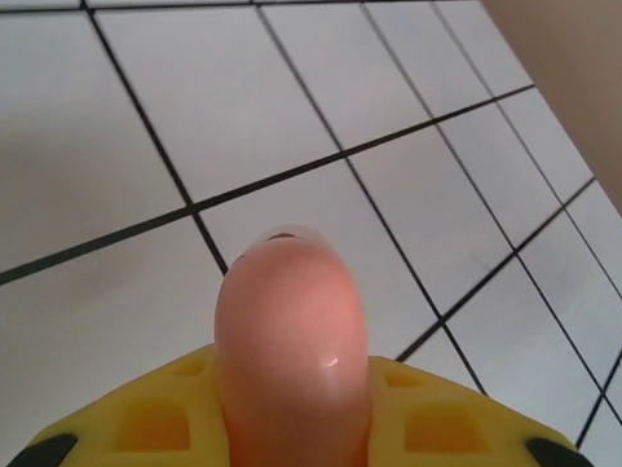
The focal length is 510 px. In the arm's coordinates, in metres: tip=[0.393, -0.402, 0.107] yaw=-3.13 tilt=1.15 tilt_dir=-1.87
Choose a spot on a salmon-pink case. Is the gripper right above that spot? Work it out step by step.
Salmon-pink case: pixel (291, 320)
Going straight down, the gripper lands at: (132, 442)
Offset right in the picture ~ -0.021 m, after correcting for the viewing angle (in raw pixels, the point is right of the landing spot)
Offset up in the picture ~ -0.002 m
Picture right, in the arm's axes = (cos(yaw), sin(yaw)) = (cos(-3.13), sin(-3.13)) = (-1.000, -0.012)
Picture up, in the arm's axes = (-sin(yaw), cos(yaw)) = (0.012, -1.000)
Move = offset right * picture right + offset up * picture up = -0.021 * (-1.000, -0.012) + (-0.002) * (0.012, -1.000) = (0.021, 0.002) m
New position = tip + move = (0.393, -0.402) + (0.021, 0.002) = (0.414, -0.400) m
Distance to move = sqrt(0.021**2 + 0.002**2) = 0.021 m
Lined up (within 0.02 m)? 0.021 >= 0.02, so no
